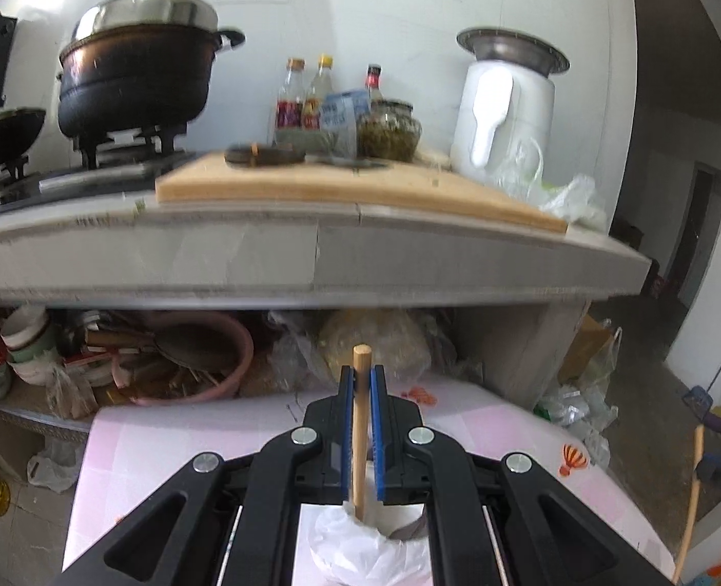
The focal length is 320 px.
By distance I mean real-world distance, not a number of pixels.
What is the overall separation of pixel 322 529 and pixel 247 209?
22.9 cm

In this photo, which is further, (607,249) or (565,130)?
(565,130)

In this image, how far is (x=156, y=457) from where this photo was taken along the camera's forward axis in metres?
0.29

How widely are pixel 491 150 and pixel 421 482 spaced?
2.035 ft

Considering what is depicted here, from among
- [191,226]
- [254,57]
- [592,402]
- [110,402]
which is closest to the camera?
[191,226]

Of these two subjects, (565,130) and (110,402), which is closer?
(110,402)

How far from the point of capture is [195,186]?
0.670 ft

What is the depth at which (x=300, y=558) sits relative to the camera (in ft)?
0.77

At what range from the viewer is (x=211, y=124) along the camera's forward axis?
2.000 ft

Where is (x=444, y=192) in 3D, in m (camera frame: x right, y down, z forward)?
(0.082, -0.099, 0.289)

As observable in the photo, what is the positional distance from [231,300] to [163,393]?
29.0 centimetres

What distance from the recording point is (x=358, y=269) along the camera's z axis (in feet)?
0.86

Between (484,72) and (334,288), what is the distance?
587 millimetres

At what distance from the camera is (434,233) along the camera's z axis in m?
0.26

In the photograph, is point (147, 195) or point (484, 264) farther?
point (484, 264)

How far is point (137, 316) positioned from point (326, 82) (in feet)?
2.13

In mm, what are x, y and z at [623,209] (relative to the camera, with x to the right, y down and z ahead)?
(3658, -1184, 3126)

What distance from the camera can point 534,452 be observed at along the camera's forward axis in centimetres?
38.6

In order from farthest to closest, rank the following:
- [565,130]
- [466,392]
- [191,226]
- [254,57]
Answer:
1. [565,130]
2. [254,57]
3. [466,392]
4. [191,226]

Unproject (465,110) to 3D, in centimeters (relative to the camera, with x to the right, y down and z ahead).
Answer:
(23.5, -41.0, 59.3)

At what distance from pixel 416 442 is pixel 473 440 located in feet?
1.34

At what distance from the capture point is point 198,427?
1.142 ft

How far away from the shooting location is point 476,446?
15.59 inches
